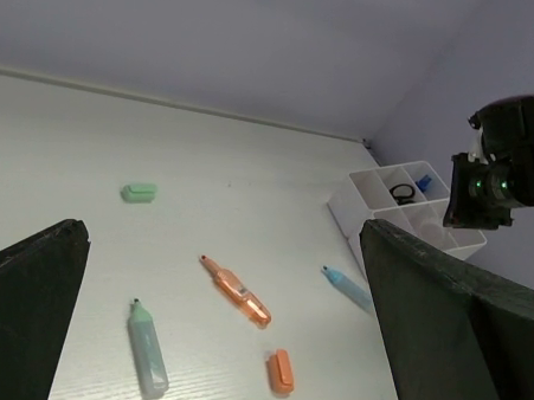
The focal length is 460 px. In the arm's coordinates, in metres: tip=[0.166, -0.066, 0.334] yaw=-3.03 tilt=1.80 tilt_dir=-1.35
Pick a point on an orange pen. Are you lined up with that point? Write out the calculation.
Orange pen: at (226, 279)
Spot straight below the gripper: below the picture
Offset right in the picture ≈ 0.139 m
Offset up in the picture ≈ 0.275 m
Picture right, in the arm's axes = (cos(yaw), sin(yaw)) = (cos(-3.03), sin(-3.03)) = (-0.994, -0.111)
Picture up, in the arm's axes = (-sin(yaw), cos(yaw)) = (0.111, -0.994)
Move = offset right × picture right + offset up × picture up = 0.139 × (-0.994, -0.111) + 0.275 × (0.111, -0.994) = (-0.108, -0.289) m
New position = tip + move = (0.166, -0.066) + (-0.108, -0.289) = (0.058, -0.355) m
Distance to move = √((-0.108)² + (-0.289)²) = 0.309 m
Lined up (within 0.02 m)? 0.309 ≥ 0.02, so no
